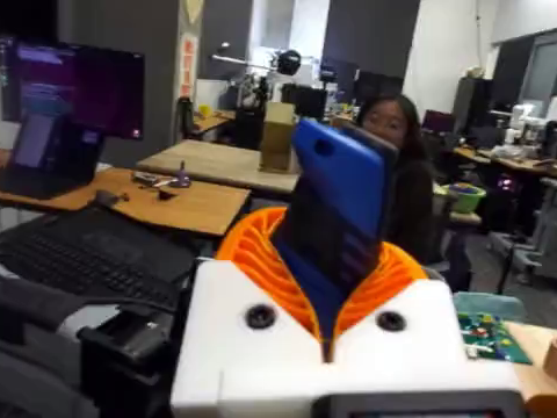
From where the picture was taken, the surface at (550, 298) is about 327.2 cm away.
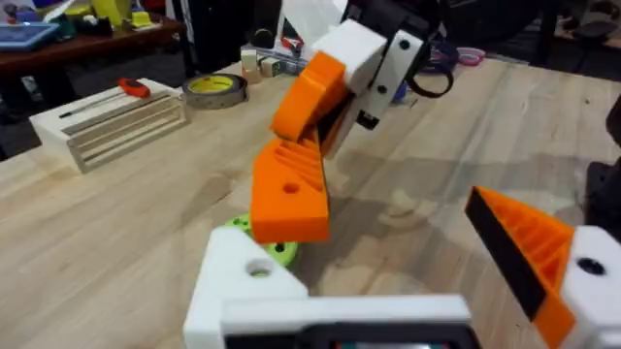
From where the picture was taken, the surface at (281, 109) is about 20.8 cm away.
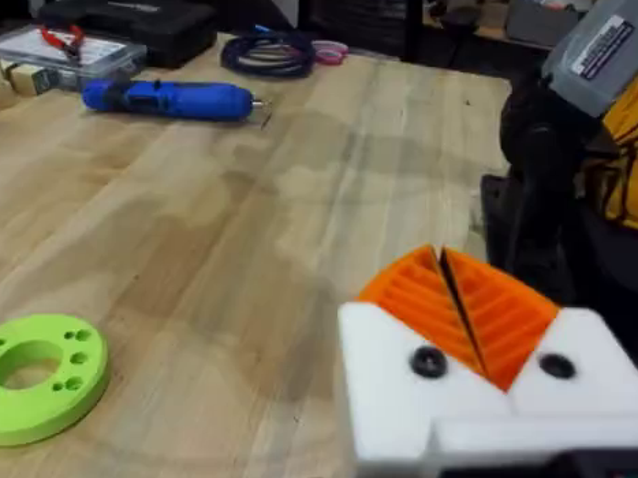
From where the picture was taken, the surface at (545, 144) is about 38.8 cm away.
